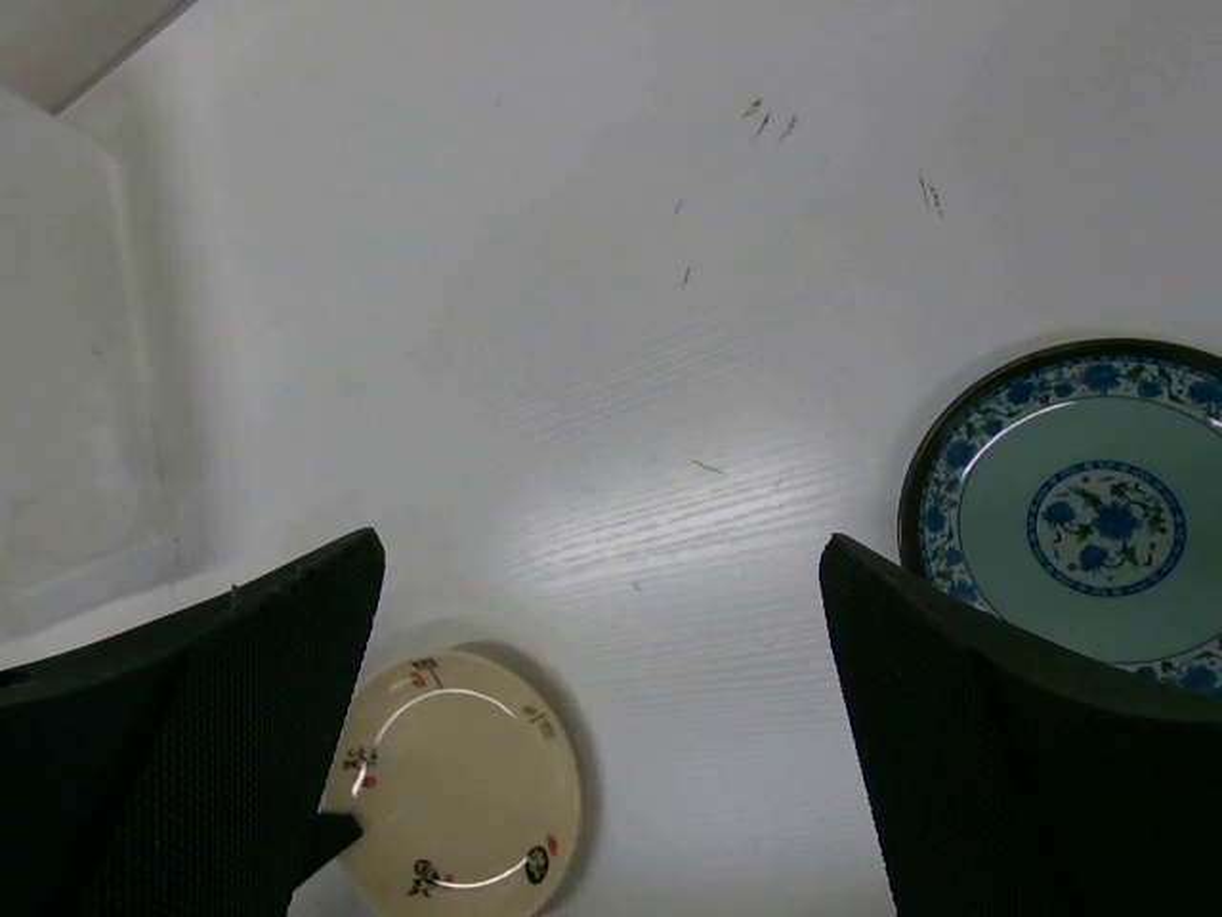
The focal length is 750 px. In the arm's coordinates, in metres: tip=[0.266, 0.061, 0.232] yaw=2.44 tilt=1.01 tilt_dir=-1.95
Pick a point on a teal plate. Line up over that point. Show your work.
Teal plate: at (1079, 505)
Where the gripper would land: (835, 520)
Offset right in the image ≈ 0.097 m
Offset up in the image ≈ 0.007 m
Image right, in the arm's axes = (cos(yaw), sin(yaw)) = (cos(2.44), sin(2.44)) = (-0.764, 0.645)
Image up, in the arm's axes = (-sin(yaw), cos(yaw)) = (-0.645, -0.764)
Move = offset right × image right + offset up × image up = 0.097 × (-0.764, 0.645) + 0.007 × (-0.645, -0.764) = (-0.079, 0.057) m
Target = tip + move = (0.266, 0.061) + (-0.079, 0.057) = (0.187, 0.118) m
Distance to move = √((-0.079)² + 0.057²) = 0.097 m
Lined up to begin with (within 0.02 m)? 0.097 ≥ 0.02, so no
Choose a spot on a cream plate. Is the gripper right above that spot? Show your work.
Cream plate: at (461, 784)
Where the gripper would land: (835, 520)
Offset right in the image ≈ -0.209 m
Offset up in the image ≈ -0.151 m
Image right, in the arm's axes = (cos(yaw), sin(yaw)) = (cos(2.44), sin(2.44)) = (-0.764, 0.645)
Image up, in the arm's axes = (-sin(yaw), cos(yaw)) = (-0.645, -0.764)
Move = offset right × image right + offset up × image up = -0.209 × (-0.764, 0.645) + (-0.151) × (-0.645, -0.764) = (0.257, -0.019) m
Target = tip + move = (0.266, 0.061) + (0.257, -0.019) = (0.523, 0.042) m
Distance to move = √(0.257² + (-0.019)²) = 0.258 m
Lined up (within 0.02 m)? 0.258 ≥ 0.02, so no
